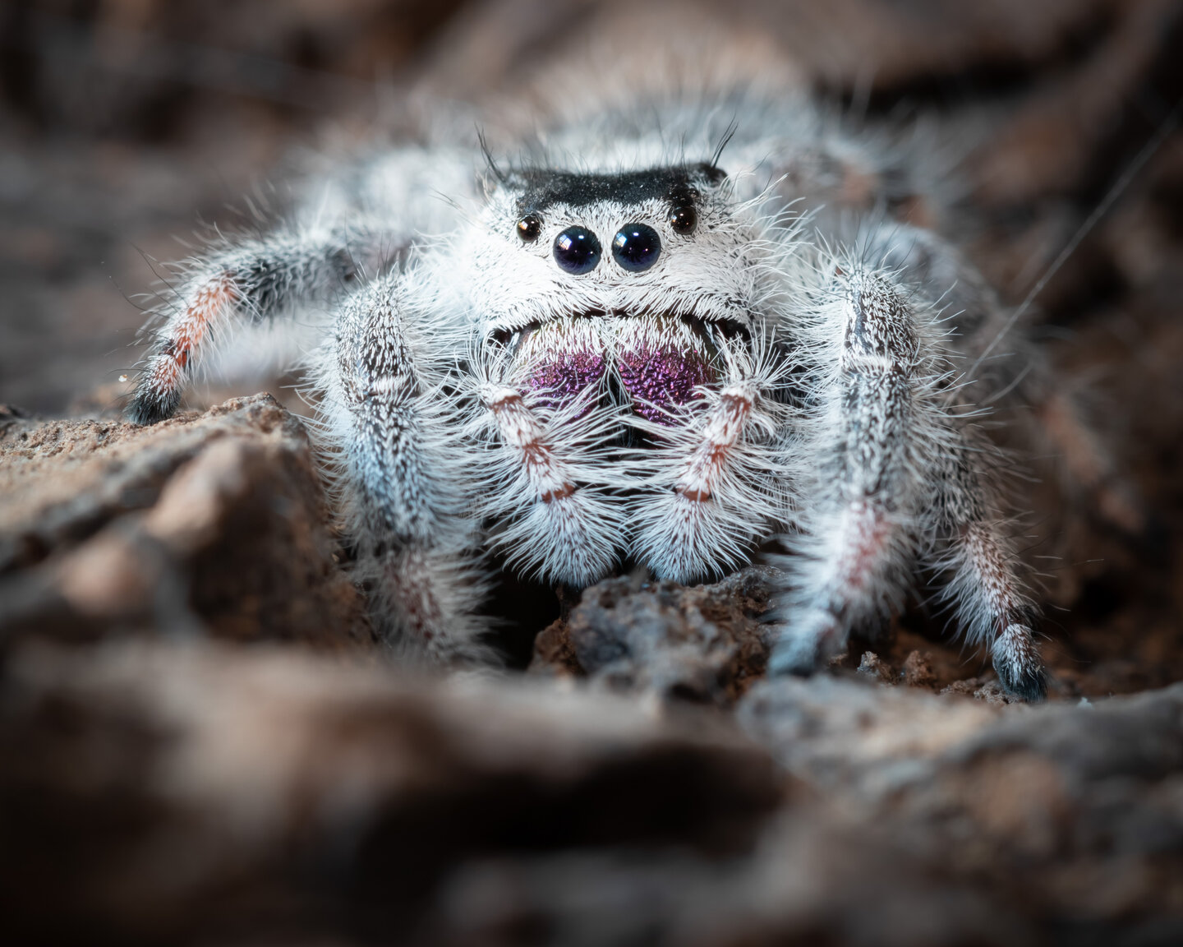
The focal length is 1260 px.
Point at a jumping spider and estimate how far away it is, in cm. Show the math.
Pixel: (642, 370)
Endpoints: (172, 298), (1032, 398)
Apparent size = sqrt((1032 - 172)^2 + (398 - 298)^2) = 866 px
Actual size ≈ 1.5 cm
Depth = focal length * actual size / apparent size = 1260 * 1.5 / 866 = 2.2 cm
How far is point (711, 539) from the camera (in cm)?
2.1
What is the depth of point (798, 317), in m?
0.02
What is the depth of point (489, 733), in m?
0.01
